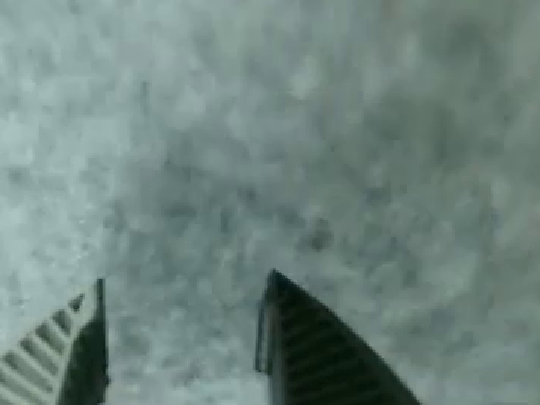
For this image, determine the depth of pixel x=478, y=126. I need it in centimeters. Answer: about 12.0 centimeters
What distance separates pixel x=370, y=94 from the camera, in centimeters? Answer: about 11.7 centimeters
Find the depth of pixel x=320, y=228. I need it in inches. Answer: about 4.9 inches
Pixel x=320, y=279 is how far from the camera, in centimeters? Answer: about 12.6 centimeters
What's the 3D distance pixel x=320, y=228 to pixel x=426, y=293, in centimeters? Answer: about 2.3 centimeters
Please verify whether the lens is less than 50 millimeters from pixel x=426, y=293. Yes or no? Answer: no
